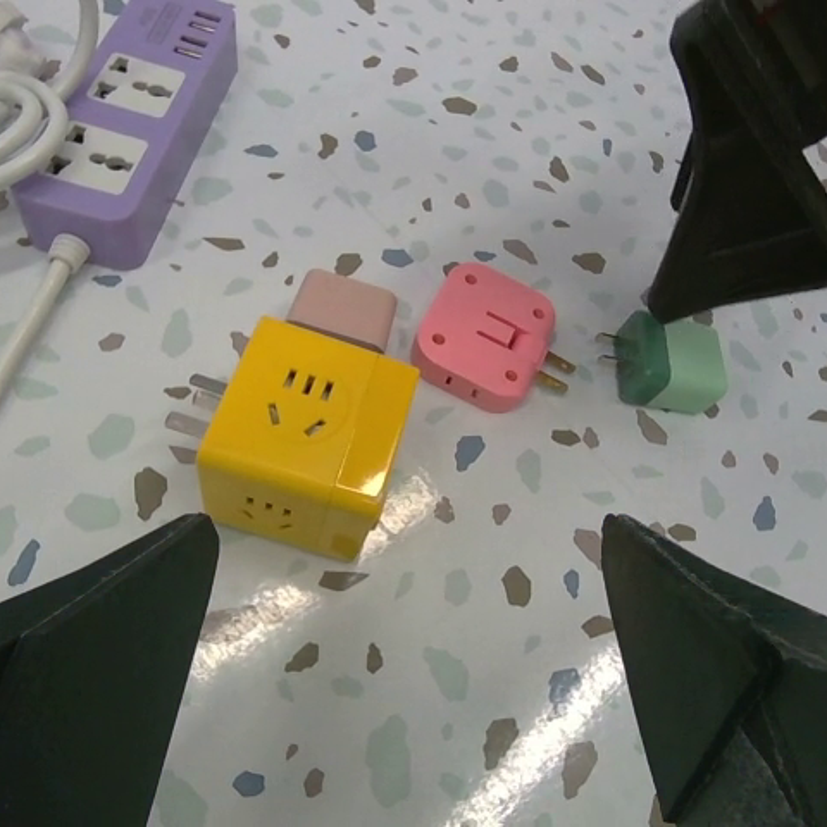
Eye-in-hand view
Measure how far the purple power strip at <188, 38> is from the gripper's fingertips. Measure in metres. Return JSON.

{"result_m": 0.296}

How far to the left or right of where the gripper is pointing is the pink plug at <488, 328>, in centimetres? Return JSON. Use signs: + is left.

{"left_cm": -3.0}

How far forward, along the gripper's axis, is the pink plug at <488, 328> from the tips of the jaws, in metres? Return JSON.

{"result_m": 0.153}

